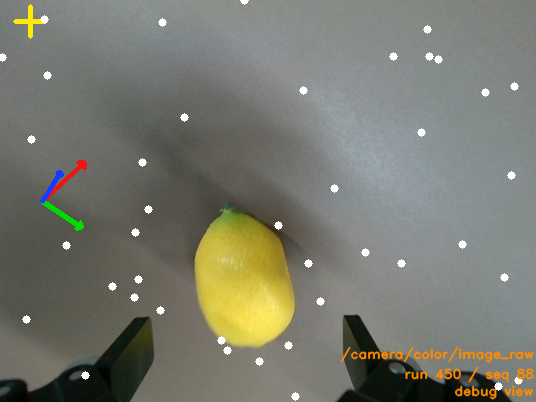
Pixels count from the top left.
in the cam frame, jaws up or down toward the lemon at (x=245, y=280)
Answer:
up
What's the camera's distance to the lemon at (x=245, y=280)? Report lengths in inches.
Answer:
7.3 inches
